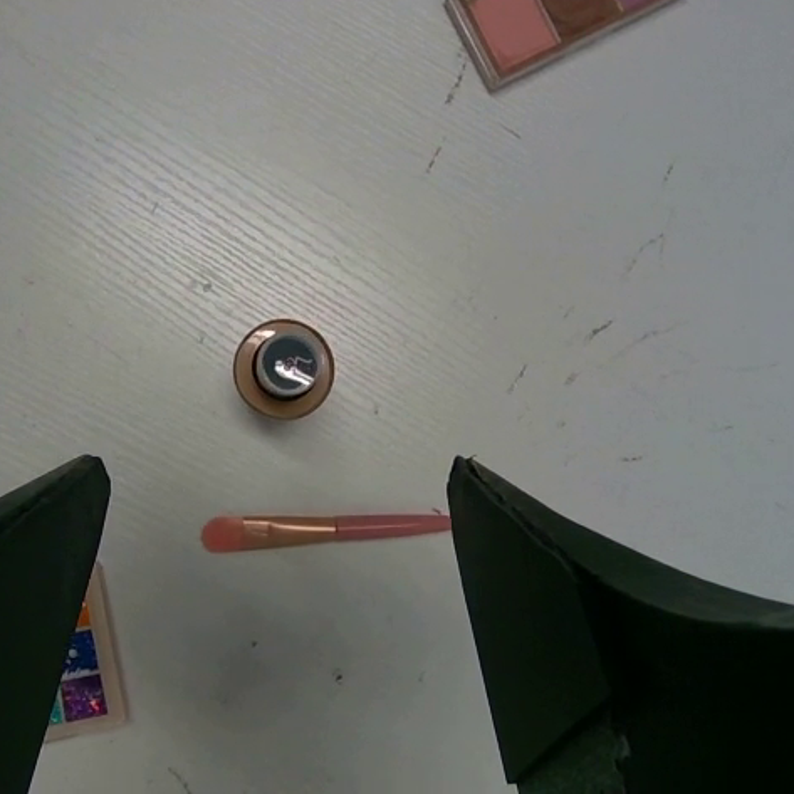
Prompt: If a level laser beam moves upward across the image from its bottom, which of the multicolour palette @ column 514, row 31 or the coral applicator @ column 227, row 534 does it cross first?
(A) the multicolour palette
(B) the coral applicator
Response: B

Prompt: Trimming the picture from its right side, which would disappear sooner: the coral applicator @ column 227, row 534 or the multicolour palette @ column 514, row 31?
(A) the coral applicator
(B) the multicolour palette
Response: B

Prompt: Which side should I shove the coral applicator @ column 227, row 534 from, left or right, so it slides out of the frame across the more distant side edge?
(A) right
(B) left
Response: B

Prompt: If a scanner read this picture from top to bottom, which of the coral applicator @ column 227, row 534 or the multicolour palette @ column 514, row 31 would get scanned last?
(A) the multicolour palette
(B) the coral applicator
Response: B

Prompt: To measure how far the multicolour palette @ column 514, row 31 is from the gripper, holding the tape's zero end at the multicolour palette @ column 514, row 31, which way would the tape run as seen from the camera, left or right?
(A) right
(B) left
Response: B

